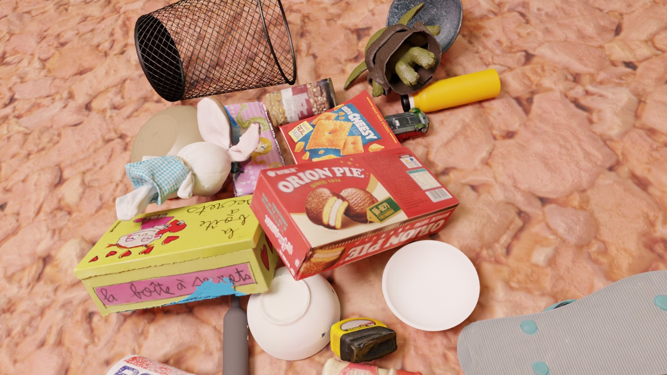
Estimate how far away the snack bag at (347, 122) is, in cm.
69.0
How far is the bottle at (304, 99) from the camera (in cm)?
75.3
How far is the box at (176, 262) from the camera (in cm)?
58.9
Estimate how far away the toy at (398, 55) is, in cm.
73.2
